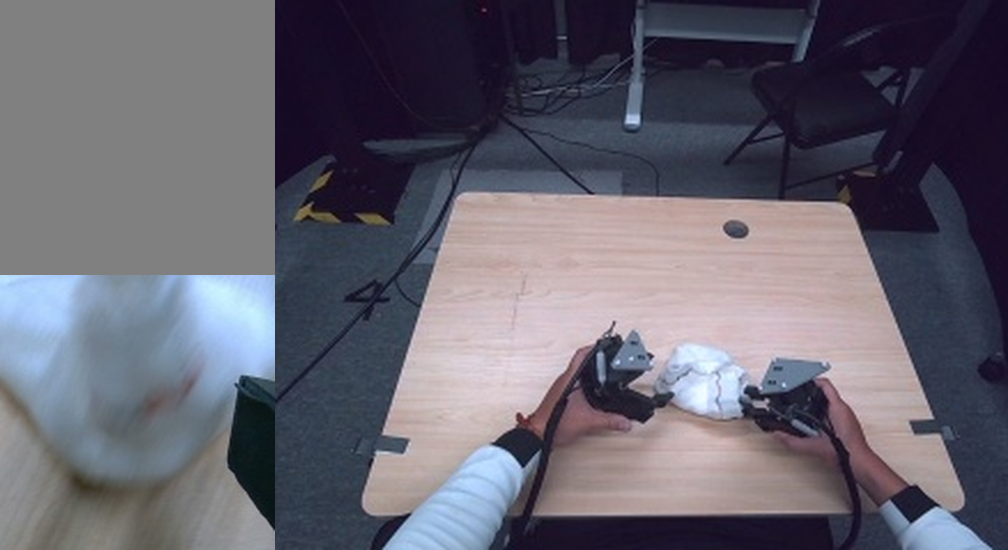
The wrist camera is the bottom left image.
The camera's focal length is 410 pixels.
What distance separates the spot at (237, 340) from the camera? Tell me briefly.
11.5 cm.
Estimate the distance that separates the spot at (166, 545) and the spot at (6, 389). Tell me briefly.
Approximately 7.9 cm.
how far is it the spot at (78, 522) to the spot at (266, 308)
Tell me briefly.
~8.5 cm
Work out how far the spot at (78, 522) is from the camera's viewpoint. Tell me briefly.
Maybe 12.9 cm.
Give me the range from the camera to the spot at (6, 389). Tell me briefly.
Close to 15.1 cm.
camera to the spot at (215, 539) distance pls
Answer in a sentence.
It's 13.1 cm away.
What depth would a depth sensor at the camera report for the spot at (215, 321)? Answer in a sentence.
It's 11.4 cm away.
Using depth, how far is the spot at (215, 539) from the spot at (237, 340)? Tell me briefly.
~6.1 cm
